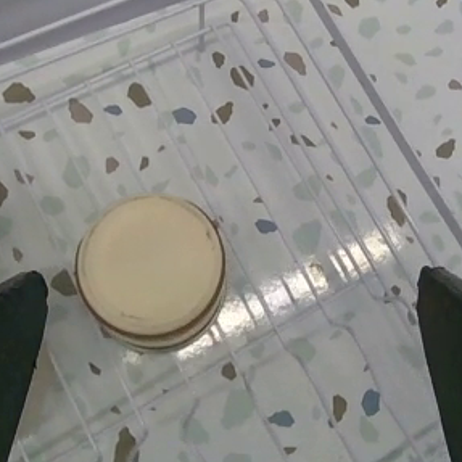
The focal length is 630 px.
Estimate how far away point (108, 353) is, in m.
0.369
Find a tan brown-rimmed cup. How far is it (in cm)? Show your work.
Location: (152, 258)
Edges: (76, 272), (224, 272)
Size in pixels = 224 − 76 = 148 px
Physical size ≈ 6.6 cm
Depth = focal length × physical size ÷ size in pixels = 630 × 6.6 ÷ 148 = 28.1 cm
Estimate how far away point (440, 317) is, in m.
0.131
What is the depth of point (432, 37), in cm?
47.3
